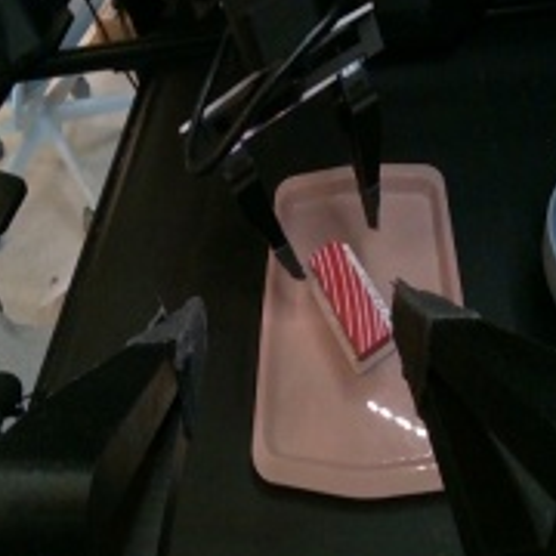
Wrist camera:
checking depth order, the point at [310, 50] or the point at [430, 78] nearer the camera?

the point at [310, 50]

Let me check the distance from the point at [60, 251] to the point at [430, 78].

about 1325 millimeters

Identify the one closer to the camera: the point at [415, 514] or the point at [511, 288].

the point at [415, 514]

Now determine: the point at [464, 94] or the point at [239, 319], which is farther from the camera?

the point at [464, 94]

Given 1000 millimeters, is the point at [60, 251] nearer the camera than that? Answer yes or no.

no

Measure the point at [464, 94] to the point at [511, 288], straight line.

about 187 millimeters

